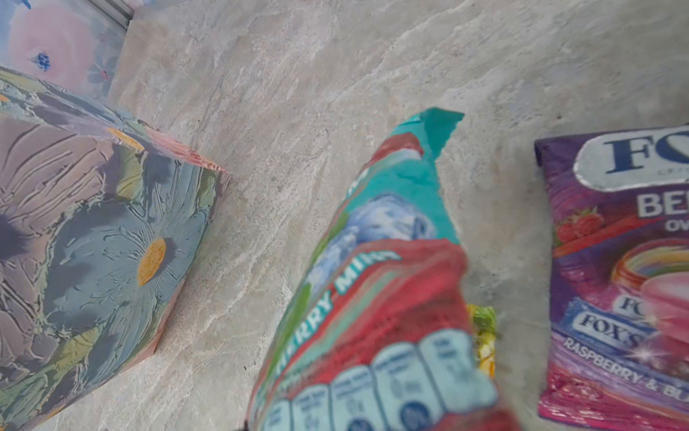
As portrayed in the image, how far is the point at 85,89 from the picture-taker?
59.2cm

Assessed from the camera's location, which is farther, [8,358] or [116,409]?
[116,409]

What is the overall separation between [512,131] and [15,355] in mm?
342

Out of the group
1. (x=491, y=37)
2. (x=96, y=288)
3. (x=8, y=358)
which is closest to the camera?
(x=8, y=358)

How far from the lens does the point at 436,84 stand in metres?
0.324

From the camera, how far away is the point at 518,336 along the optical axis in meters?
0.256

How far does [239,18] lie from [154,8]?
236 millimetres

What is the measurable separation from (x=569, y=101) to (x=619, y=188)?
0.075 m

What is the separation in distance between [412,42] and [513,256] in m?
0.183

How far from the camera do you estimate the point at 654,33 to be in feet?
0.910

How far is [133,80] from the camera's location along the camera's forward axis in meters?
0.532

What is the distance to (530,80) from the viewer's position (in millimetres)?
297

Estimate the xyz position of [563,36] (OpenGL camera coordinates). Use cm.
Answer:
(13.7, 10.9, -29.7)

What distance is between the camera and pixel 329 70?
0.373 metres

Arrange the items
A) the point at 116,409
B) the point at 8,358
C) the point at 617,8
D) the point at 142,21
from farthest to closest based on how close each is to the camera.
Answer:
the point at 142,21
the point at 116,409
the point at 617,8
the point at 8,358

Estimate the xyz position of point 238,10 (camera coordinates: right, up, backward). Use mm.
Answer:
(-134, 237, -461)

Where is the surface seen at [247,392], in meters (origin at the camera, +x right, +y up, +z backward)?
(-0.086, -0.145, -0.313)

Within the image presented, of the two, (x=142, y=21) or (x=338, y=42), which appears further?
(x=142, y=21)

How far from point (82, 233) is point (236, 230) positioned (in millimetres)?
173

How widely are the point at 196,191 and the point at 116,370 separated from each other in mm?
167

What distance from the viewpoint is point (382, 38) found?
35.7cm

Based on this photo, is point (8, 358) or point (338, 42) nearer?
point (8, 358)

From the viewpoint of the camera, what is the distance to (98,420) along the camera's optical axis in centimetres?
37.9
